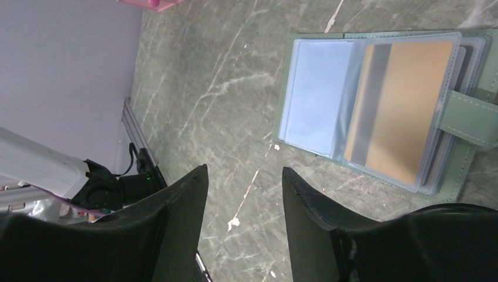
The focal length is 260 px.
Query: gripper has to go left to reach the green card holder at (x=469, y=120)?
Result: no
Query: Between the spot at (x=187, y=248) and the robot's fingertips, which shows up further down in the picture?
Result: the spot at (x=187, y=248)
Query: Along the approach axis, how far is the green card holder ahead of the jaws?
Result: 0.6 inches
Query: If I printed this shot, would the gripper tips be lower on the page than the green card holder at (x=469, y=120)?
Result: yes
